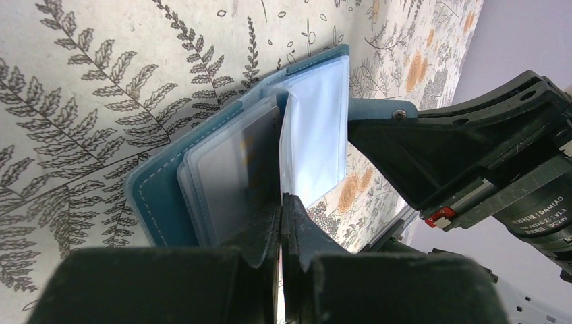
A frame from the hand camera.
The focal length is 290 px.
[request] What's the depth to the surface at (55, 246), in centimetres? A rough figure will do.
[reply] ~9 centimetres
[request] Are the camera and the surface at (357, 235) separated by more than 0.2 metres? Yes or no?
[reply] Yes
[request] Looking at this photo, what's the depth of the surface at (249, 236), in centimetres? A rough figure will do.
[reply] ~9 centimetres
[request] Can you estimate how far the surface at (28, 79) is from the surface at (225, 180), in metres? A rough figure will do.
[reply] ~0.07 metres
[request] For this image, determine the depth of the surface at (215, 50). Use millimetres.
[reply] ~114 millimetres
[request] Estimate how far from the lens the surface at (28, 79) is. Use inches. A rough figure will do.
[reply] ~3 inches
